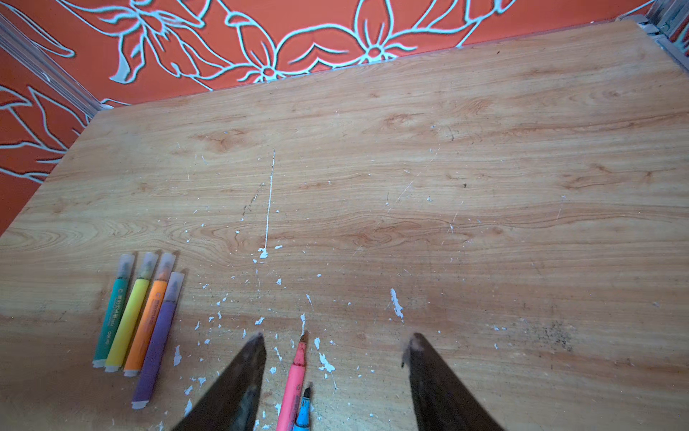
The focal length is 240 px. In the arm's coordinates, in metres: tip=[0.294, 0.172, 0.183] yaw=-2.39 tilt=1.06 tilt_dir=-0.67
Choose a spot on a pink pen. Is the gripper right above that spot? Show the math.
Pink pen: at (298, 370)
Going straight down, the gripper lands at: (378, 363)
Error right in the image ≈ -0.077 m
Error up in the image ≈ -0.005 m
Image right, in the arm's axes = (cos(yaw), sin(yaw)) = (cos(-2.39), sin(-2.39)) = (-0.731, -0.683)
Image up, in the arm's axes = (-sin(yaw), cos(yaw)) = (0.683, -0.731)
Move = error right × image right + error up × image up = -0.077 × (-0.731, -0.683) + (-0.005) × (0.683, -0.731) = (0.053, 0.056) m
Goal = tip + move = (0.294, 0.172) + (0.053, 0.056) = (0.347, 0.228) m
Length of the move = √(0.053² + 0.056²) = 0.077 m
Lined up (within 0.02 m)? 0.077 ≥ 0.02, so no
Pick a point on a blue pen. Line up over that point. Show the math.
Blue pen: at (307, 398)
Going straight down, the gripper lands at: (378, 363)
Error right in the image ≈ -0.066 m
Error up in the image ≈ -0.026 m
Image right, in the arm's axes = (cos(yaw), sin(yaw)) = (cos(-2.39), sin(-2.39)) = (-0.731, -0.683)
Image up, in the arm's axes = (-sin(yaw), cos(yaw)) = (0.683, -0.731)
Move = error right × image right + error up × image up = -0.066 × (-0.731, -0.683) + (-0.026) × (0.683, -0.731) = (0.030, 0.064) m
Goal = tip + move = (0.294, 0.172) + (0.030, 0.064) = (0.324, 0.236) m
Length of the move = √(0.030² + 0.064²) = 0.071 m
Lined up to begin with (within 0.02 m)? 0.071 ≥ 0.02, so no
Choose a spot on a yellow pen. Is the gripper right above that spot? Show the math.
Yellow pen: at (127, 324)
Going straight down, the gripper lands at: (378, 363)
Error right in the image ≈ -0.302 m
Error up in the image ≈ 0.041 m
Image right, in the arm's axes = (cos(yaw), sin(yaw)) = (cos(-2.39), sin(-2.39)) = (-0.731, -0.683)
Image up, in the arm's axes = (-sin(yaw), cos(yaw)) = (0.683, -0.731)
Move = error right × image right + error up × image up = -0.302 × (-0.731, -0.683) + 0.041 × (0.683, -0.731) = (0.249, 0.176) m
Goal = tip + move = (0.294, 0.172) + (0.249, 0.176) = (0.543, 0.348) m
Length of the move = √(0.249² + 0.176²) = 0.305 m
Lined up (within 0.02 m)? 0.305 ≥ 0.02, so no
